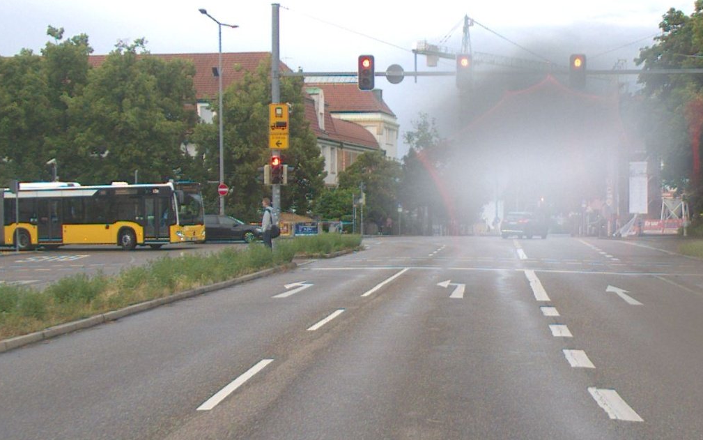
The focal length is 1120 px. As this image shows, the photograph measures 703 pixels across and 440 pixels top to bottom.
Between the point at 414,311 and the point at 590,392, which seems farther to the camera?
the point at 414,311

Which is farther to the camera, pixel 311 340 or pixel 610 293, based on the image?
pixel 610 293

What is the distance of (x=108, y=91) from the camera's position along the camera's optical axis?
80.4m

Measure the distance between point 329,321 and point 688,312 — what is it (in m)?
6.22

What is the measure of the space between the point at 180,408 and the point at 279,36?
28.2 metres

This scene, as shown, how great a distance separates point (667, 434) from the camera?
7.92m

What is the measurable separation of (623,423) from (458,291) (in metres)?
13.1

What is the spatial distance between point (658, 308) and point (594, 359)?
7034mm

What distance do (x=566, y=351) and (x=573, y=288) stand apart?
10.3 m

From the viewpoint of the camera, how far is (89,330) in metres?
15.6

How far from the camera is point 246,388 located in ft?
32.1

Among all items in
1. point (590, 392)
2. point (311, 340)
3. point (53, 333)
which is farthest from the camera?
point (53, 333)

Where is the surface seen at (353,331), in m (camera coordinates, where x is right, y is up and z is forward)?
(0.03, -1.35, 14.29)

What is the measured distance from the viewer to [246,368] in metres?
11.0

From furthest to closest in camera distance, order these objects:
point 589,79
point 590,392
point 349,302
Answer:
point 589,79 → point 349,302 → point 590,392

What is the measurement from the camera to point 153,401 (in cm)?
927

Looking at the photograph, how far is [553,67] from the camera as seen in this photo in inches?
1379

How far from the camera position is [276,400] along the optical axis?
909cm

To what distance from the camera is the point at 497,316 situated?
16.6m

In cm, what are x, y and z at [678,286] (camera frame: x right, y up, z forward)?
(708, -138, 2402)

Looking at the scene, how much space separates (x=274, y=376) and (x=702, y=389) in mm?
3891

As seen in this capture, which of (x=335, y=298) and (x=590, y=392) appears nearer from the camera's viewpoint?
(x=590, y=392)

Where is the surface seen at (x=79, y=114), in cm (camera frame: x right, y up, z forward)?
(-1898, 703, 7979)
